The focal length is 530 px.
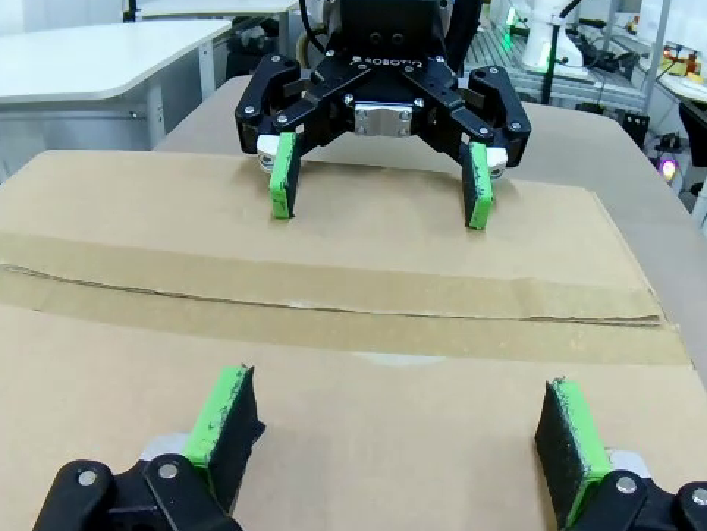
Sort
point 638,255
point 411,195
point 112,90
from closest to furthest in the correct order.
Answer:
point 411,195
point 638,255
point 112,90

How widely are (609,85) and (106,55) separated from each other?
1365mm

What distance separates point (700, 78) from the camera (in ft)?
4.718

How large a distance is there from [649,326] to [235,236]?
17.6 centimetres

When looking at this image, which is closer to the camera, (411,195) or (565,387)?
(565,387)

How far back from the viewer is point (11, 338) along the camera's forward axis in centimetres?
16.1

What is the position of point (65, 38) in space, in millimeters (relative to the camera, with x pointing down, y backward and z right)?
(-574, -1134, -736)

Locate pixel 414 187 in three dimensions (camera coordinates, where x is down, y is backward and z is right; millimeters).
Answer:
(-40, -270, 31)

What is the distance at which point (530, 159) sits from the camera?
1.866 feet

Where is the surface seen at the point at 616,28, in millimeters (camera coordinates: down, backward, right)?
(-1016, -1938, 1131)

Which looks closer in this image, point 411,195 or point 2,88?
point 411,195

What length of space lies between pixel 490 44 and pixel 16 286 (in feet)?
6.461

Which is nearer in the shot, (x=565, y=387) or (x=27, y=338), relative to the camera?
(x=565, y=387)

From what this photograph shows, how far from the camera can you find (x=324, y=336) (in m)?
0.181

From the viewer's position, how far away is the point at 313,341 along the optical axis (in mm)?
179

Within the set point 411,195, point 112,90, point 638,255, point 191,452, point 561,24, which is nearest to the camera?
point 191,452

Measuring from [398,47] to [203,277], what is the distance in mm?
162

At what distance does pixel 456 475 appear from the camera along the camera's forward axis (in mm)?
131

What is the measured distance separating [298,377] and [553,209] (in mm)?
164

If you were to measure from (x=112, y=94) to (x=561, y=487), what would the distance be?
86.4cm

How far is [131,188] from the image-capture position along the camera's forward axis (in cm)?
25.3

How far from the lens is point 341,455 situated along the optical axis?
0.446 ft

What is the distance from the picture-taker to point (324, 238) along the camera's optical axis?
9.06 inches
